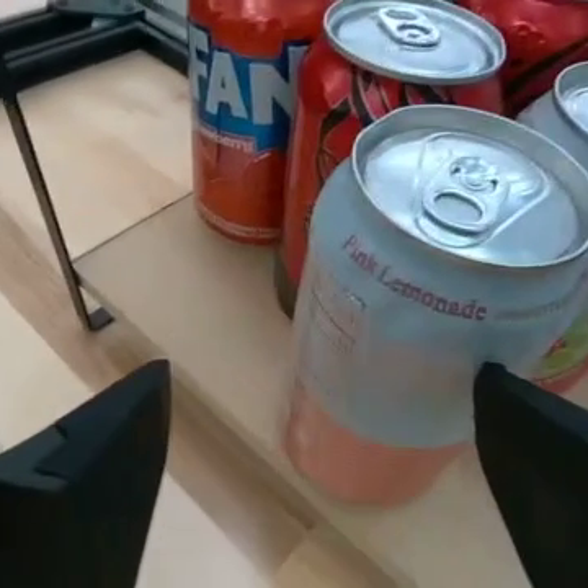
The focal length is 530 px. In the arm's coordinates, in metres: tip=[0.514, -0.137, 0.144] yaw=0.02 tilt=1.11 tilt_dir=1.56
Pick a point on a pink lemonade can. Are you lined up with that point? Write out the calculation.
Pink lemonade can: pixel (441, 311)
Spot straight below the gripper: (284, 578)
Offset right in the image ~ 0.019 m
Offset up in the image ~ 0.007 m
Image right, in the arm's axes = (cos(yaw), sin(yaw)) = (cos(0.02), sin(0.02)) = (1.000, 0.020)
Image up, in the arm's axes = (-sin(yaw), cos(yaw)) = (-0.020, 1.000)
Move = offset right * image right + offset up * image up = 0.019 * (1.000, 0.020) + 0.007 * (-0.020, 1.000) = (0.019, 0.007) m
Target = tip + move = (0.514, -0.137) + (0.019, 0.007) = (0.533, -0.130) m
Length of the move = sqrt(0.019**2 + 0.007**2) = 0.02025 m
Lined up (within 0.02 m)? 0.02025 >= 0.02, so no
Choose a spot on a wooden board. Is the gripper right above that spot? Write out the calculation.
Wooden board: pixel (170, 302)
Spot straight below the gripper: (284, 578)
Offset right in the image ~ -0.055 m
Offset up in the image ~ 0.096 m
Image right, in the arm's axes = (cos(yaw), sin(yaw)) = (cos(0.02), sin(0.02)) = (1.000, 0.020)
Image up, in the arm's axes = (-sin(yaw), cos(yaw)) = (-0.020, 1.000)
Move = offset right * image right + offset up * image up = -0.055 * (1.000, 0.020) + 0.096 * (-0.020, 1.000) = (-0.057, 0.095) m
Target = tip + move = (0.514, -0.137) + (-0.057, 0.095) = (0.457, -0.042) m
Length of the move = sqrt((-0.057)**2 + 0.095**2) = 0.111 m
Lined up (within 0.02 m)? 0.111 >= 0.02, so no
